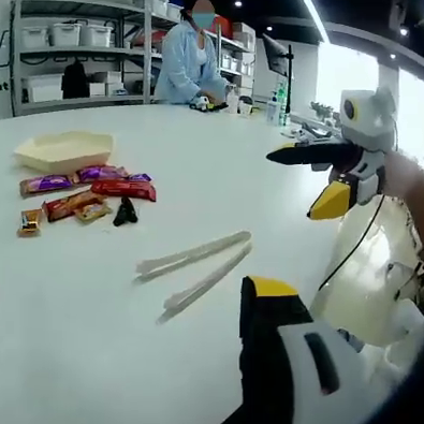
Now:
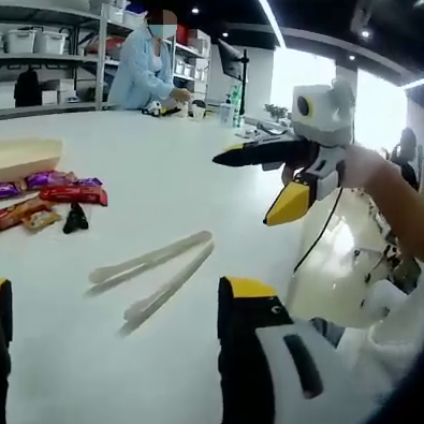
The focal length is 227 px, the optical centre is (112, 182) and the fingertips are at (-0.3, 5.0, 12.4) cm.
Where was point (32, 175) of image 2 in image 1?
[84, 169]
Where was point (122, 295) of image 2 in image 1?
[165, 286]
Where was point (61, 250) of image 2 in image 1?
[111, 241]
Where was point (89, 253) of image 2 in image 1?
[137, 246]
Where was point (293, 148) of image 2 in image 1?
[340, 151]
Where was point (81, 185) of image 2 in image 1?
[131, 180]
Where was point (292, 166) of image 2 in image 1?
[339, 169]
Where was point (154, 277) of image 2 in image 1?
[195, 270]
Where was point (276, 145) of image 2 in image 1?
[324, 147]
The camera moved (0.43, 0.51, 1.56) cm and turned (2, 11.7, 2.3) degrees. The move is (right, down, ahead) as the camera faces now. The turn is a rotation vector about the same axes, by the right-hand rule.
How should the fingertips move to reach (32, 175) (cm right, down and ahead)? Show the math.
Same point in image 1: (84, 169)
Lens distortion: small
Without the rotation = (84, 169) rotated by (-2, -11.7, -2.3) degrees = (35, 179)
Disparity in y = 179 - 175 = 4 px, too small to triangulate
Depth by eye ≈ 34.6 cm
Right of the camera ≈ -12.8 cm
Down from the camera ≈ -1.1 cm
From the fingertips = (right, down, depth) - fingertips = (-12.8, -1.1, 34.6) - (-0.3, 5.0, 12.4) = (-12.5, -6.1, 22.2) cm
Is that point where the fingertips would close? no
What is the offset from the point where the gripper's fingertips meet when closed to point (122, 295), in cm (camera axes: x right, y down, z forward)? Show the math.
Same point in image 1: (165, 286)
Lens distortion: too large to triangulate
Depth by eye ≈ 16.6 cm
Right of the camera ≈ 0.8 cm
Down from the camera ≈ 9.1 cm
From the fingertips = (right, down, depth) - fingertips = (0.8, 9.1, 16.6) - (-0.3, 5.0, 12.4) = (1.1, 4.1, 4.2) cm
Is that point where the fingertips would close? no
